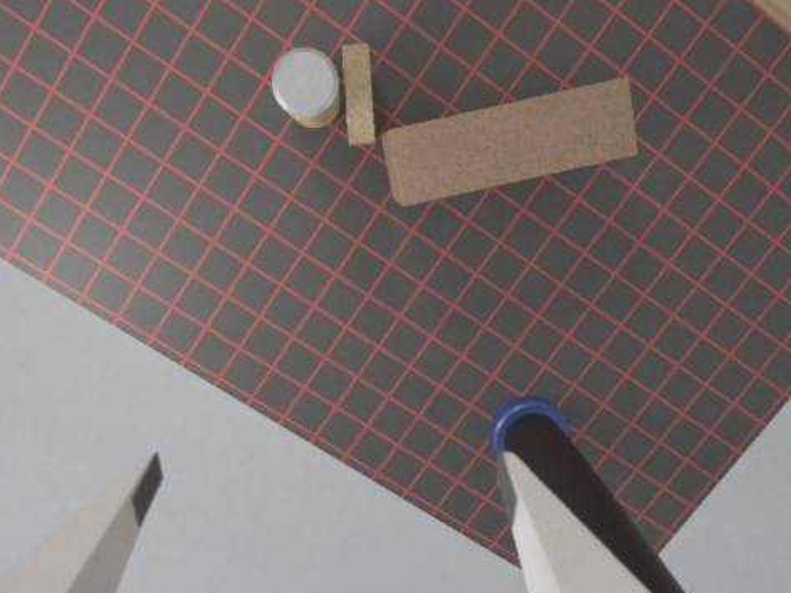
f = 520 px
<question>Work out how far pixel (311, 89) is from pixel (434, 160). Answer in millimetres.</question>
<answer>122</answer>
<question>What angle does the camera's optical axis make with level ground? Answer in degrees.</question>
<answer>75</answer>
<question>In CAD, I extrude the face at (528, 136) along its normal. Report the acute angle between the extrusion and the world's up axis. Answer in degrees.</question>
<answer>0</answer>
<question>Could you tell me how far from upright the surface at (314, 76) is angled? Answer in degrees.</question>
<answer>90</answer>
